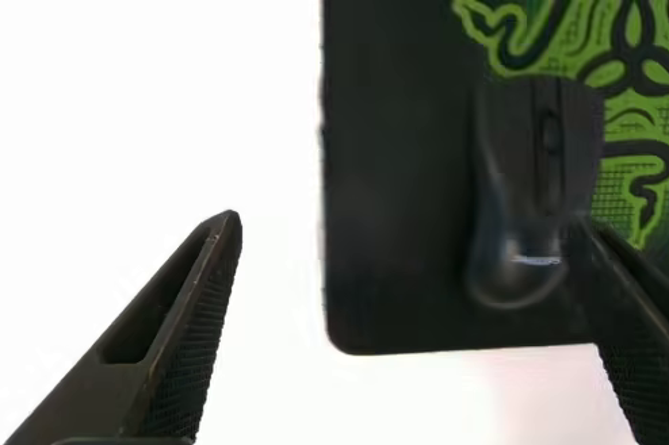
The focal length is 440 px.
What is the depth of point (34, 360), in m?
0.214
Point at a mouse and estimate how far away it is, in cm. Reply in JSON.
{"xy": [535, 112], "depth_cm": 19.2}
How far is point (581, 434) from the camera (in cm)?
25.8
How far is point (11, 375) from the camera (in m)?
0.215
